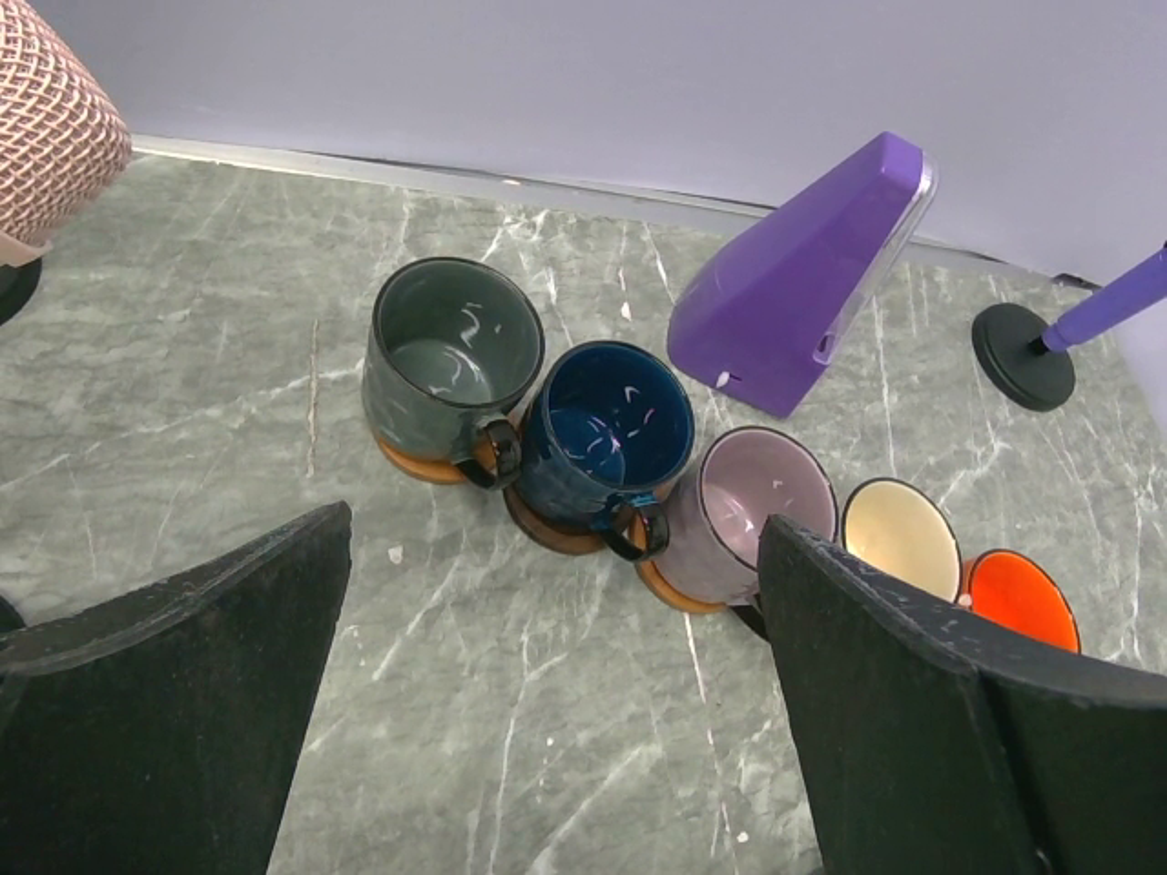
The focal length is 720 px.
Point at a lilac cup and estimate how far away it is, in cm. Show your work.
Pixel: (755, 473)
Edge pixels: (661, 572), (814, 459)
Apparent size = √((814 - 661)² + (572 - 459)²) = 190 px
Real size ≈ 11.3 cm
Distance = focal length · real size / apparent size = 720 · 11.3 / 190 = 42.8 cm
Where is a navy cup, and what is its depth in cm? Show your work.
Pixel: (609, 418)
Edge pixels: (583, 533), (631, 344)
Apparent size = √((631 - 583)² + (533 - 344)²) = 195 px
Real size ≈ 11.6 cm
Distance = focal length · real size / apparent size = 720 · 11.6 / 195 = 42.8 cm
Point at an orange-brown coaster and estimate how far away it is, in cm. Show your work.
Pixel: (566, 542)
Edge pixels: (505, 504), (592, 553)
Apparent size = √((592 - 505)² + (553 - 504)²) = 100 px
Real size ≈ 6.2 cm
Distance = focal length · real size / apparent size = 720 · 6.2 / 100 = 44.6 cm
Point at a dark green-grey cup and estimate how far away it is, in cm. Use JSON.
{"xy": [456, 338], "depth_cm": 42.9}
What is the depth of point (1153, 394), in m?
0.77
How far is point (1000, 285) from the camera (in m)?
0.74
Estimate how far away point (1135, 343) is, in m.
0.80
